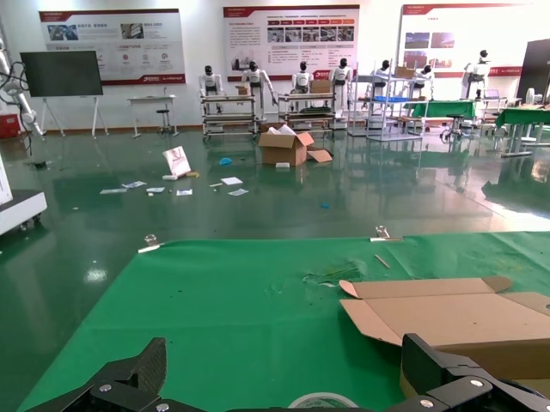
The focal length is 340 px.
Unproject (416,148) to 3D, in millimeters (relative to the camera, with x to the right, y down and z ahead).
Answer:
(2144, -828, 5012)

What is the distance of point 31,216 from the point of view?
2.531m

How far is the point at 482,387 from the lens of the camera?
10.1 centimetres

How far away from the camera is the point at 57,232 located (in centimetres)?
248.8

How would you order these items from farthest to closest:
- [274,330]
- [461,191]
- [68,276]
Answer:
[461,191]
[68,276]
[274,330]

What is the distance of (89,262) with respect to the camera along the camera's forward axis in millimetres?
2109

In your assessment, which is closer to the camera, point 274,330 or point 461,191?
point 274,330

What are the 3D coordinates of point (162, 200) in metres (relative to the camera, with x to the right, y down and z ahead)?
(-1.042, -0.037, 3.199)

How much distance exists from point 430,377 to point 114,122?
265.69 inches

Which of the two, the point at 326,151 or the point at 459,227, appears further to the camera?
the point at 326,151

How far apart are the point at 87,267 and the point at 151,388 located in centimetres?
223.4

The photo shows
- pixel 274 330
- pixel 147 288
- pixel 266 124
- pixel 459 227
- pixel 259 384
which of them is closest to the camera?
pixel 259 384

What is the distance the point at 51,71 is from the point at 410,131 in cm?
602.6

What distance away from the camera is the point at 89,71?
5526 millimetres

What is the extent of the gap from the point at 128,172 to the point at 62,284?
95.12 inches

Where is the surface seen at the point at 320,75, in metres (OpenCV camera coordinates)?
(0.813, -2.202, 5.763)

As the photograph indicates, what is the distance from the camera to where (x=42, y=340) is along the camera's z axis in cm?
144.5

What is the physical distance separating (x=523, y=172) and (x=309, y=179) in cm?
250.5

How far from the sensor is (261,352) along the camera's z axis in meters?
0.456

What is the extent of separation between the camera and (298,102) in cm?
560.8

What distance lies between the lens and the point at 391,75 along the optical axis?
4.864m

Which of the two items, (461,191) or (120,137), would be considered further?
(120,137)

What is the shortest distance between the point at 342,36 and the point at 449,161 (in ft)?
9.512
